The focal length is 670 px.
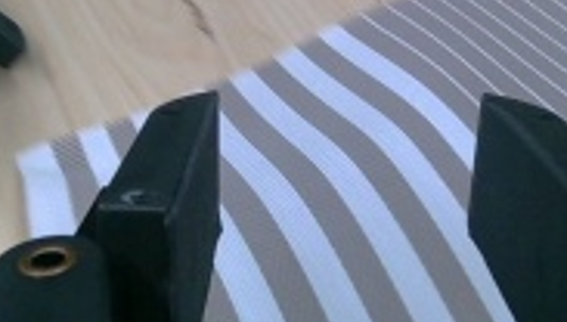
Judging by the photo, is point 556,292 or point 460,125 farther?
point 460,125

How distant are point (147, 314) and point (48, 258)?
1.2cm

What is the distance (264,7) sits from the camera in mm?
319

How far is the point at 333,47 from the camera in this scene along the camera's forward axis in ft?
0.99

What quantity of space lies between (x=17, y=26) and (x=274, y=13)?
4.60 inches

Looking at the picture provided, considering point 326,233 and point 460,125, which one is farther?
point 460,125

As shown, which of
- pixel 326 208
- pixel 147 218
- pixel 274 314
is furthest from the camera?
pixel 326 208

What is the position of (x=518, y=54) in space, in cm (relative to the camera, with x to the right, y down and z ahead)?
(10.4, -4.7, 29.5)

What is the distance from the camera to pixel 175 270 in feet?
0.24

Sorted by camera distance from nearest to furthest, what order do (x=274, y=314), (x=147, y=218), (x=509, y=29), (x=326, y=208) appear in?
(x=147, y=218) < (x=274, y=314) < (x=326, y=208) < (x=509, y=29)

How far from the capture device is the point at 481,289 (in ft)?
0.74

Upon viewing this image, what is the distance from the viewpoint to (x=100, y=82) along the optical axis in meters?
0.29

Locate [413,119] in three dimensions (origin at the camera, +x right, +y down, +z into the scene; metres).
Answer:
(0.053, -0.017, 0.276)

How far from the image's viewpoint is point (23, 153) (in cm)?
27.5

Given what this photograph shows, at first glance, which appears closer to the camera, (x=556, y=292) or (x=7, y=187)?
(x=556, y=292)

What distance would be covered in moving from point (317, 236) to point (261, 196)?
27 millimetres

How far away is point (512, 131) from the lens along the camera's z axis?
0.09 meters

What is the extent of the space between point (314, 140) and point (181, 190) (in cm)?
19.6

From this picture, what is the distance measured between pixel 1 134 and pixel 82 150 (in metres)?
0.04

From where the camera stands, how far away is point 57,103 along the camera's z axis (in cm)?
28.9

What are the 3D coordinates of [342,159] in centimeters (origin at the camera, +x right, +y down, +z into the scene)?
(2.3, -0.1, 26.5)

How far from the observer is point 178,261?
7.5cm

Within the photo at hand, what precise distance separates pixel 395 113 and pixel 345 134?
0.02m
